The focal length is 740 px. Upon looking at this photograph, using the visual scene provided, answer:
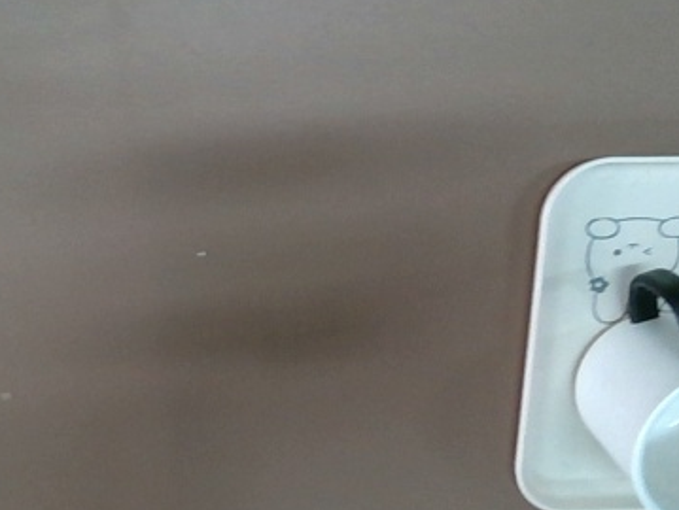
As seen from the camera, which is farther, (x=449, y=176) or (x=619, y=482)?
(x=619, y=482)

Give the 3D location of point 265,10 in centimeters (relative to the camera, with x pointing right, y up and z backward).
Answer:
(-3.8, 12.3, -37.2)

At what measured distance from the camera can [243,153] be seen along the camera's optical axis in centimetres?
38.9

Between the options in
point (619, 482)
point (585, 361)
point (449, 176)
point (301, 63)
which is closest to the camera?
point (301, 63)

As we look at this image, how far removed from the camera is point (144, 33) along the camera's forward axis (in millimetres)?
367

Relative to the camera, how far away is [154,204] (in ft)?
1.282

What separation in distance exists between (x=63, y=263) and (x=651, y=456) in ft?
1.190

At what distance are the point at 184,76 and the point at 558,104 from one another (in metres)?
0.197

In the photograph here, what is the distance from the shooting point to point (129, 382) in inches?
16.36

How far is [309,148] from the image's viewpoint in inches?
15.47

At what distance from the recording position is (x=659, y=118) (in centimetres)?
41.1

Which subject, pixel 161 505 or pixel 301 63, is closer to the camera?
pixel 301 63

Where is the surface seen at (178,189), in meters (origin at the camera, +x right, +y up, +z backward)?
(-0.087, 0.035, -0.390)

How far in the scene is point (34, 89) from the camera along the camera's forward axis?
1.205ft

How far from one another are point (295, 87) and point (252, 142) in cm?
3.6

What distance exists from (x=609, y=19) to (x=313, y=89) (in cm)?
15.5

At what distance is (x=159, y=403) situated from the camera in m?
0.422

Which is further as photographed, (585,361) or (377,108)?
(585,361)

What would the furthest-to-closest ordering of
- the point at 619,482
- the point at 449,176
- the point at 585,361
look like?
the point at 619,482
the point at 585,361
the point at 449,176

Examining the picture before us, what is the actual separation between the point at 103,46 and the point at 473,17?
0.189m

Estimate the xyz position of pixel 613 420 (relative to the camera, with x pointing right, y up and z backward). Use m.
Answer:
(0.141, -0.086, -0.394)

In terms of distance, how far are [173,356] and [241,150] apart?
125mm

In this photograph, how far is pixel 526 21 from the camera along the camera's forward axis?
389mm
